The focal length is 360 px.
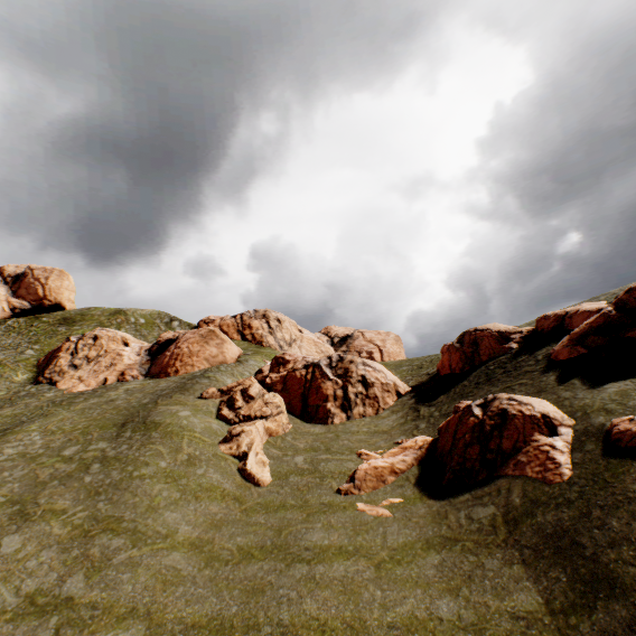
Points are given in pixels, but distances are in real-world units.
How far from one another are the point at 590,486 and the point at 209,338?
107 feet

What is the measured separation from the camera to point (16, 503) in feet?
51.0

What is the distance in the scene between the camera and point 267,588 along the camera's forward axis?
36.0 feet

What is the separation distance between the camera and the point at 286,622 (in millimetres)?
9569

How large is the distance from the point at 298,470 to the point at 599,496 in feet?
43.7

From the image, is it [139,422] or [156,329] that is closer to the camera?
[139,422]

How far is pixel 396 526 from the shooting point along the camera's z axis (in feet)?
43.1

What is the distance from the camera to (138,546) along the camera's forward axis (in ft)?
43.3

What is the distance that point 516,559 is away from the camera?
10.0 meters

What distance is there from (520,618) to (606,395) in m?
10.2

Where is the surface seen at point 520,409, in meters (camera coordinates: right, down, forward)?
(8.58, 3.94, 15.09)

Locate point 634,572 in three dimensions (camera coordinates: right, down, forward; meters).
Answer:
(7.28, 5.90, 8.06)

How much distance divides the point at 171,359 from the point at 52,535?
73.0 ft

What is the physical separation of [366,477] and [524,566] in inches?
309

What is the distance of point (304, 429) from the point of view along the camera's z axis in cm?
2612

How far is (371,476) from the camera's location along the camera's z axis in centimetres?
1679

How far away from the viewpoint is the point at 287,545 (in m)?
13.0

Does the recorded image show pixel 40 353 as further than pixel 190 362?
Yes

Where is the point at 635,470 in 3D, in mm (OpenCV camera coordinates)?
(9517, 4627, 10597)

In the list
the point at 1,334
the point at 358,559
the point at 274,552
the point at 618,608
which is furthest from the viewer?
the point at 1,334

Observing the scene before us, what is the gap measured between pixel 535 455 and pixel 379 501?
653 centimetres

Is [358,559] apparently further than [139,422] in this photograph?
No

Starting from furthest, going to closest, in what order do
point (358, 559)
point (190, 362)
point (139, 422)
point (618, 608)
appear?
1. point (190, 362)
2. point (139, 422)
3. point (358, 559)
4. point (618, 608)
